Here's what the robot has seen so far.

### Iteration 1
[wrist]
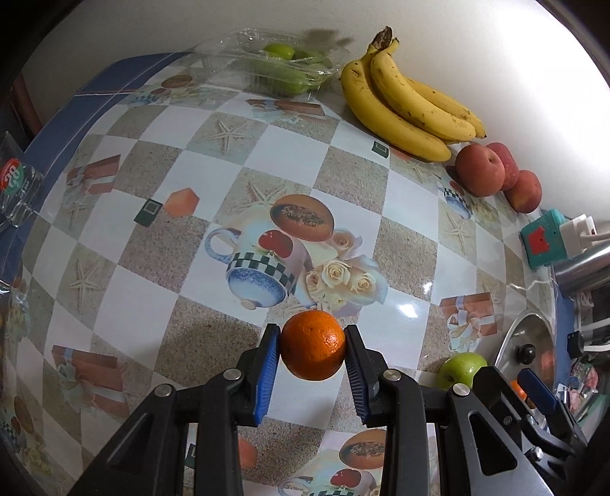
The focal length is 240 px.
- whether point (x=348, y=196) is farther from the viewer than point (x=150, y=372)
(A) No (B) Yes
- (B)
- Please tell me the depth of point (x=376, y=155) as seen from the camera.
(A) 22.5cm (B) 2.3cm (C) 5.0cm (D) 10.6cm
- (A)

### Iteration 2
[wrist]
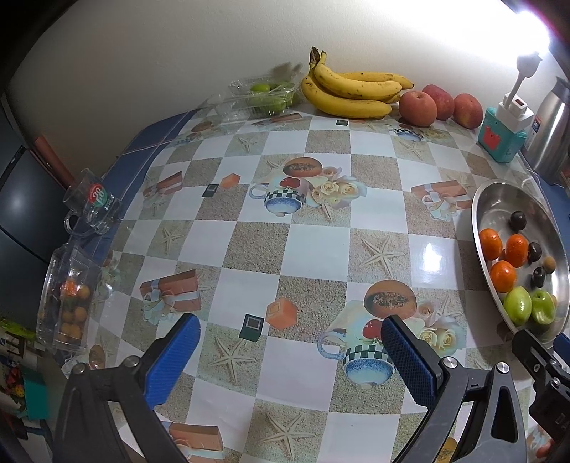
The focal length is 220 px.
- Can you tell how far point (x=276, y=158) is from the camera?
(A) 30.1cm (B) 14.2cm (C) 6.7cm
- (A)
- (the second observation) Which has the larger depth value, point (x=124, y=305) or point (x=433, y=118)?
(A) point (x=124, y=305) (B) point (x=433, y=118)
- (B)

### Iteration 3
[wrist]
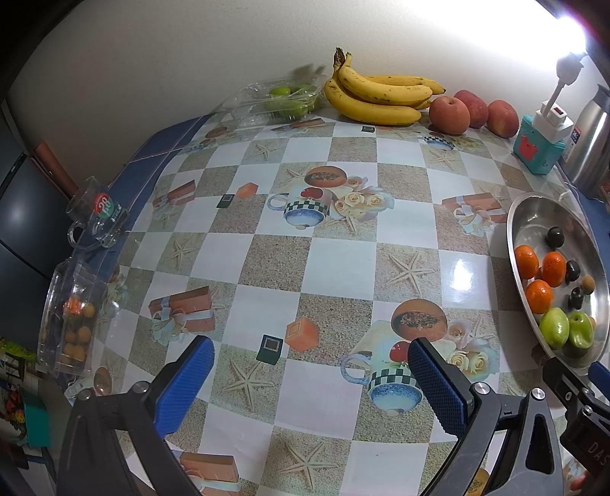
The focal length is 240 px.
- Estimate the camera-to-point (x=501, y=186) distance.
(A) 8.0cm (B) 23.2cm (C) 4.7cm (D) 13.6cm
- (B)
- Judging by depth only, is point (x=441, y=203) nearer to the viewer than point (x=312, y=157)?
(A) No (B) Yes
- (B)
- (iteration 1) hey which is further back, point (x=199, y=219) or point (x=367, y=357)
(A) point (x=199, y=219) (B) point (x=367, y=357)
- (A)
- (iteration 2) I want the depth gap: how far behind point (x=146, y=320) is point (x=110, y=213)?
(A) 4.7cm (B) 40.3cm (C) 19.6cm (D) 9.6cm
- (D)

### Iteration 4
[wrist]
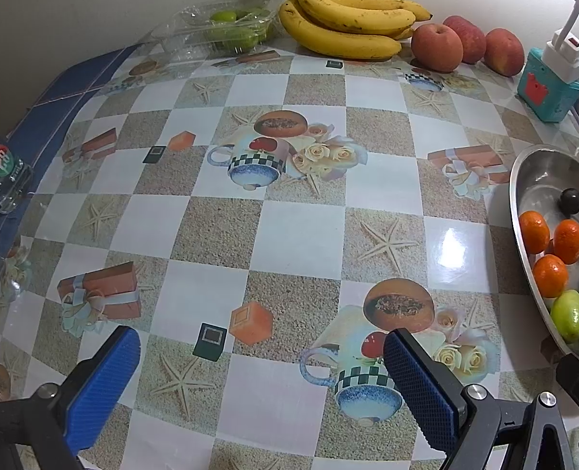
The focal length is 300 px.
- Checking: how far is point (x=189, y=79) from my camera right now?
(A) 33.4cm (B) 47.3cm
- (A)
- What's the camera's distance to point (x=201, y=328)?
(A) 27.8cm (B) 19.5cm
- (B)
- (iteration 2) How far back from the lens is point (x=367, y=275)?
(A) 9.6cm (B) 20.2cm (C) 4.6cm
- (B)
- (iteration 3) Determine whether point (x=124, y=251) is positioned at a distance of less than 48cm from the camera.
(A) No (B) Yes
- (B)
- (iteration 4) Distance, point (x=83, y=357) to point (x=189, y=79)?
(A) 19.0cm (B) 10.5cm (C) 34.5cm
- (C)
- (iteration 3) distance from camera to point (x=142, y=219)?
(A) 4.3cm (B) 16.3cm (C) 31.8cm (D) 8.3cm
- (C)
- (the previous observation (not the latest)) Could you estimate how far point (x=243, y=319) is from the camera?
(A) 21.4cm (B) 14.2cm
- (A)
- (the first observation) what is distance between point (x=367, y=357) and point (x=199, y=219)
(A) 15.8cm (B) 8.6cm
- (A)
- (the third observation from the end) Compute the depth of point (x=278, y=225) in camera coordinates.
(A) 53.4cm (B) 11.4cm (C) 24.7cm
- (C)
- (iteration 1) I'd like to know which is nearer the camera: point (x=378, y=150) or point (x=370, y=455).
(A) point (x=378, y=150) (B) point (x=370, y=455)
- (B)
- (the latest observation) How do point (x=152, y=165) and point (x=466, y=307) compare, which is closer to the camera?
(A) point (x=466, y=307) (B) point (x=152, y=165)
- (A)
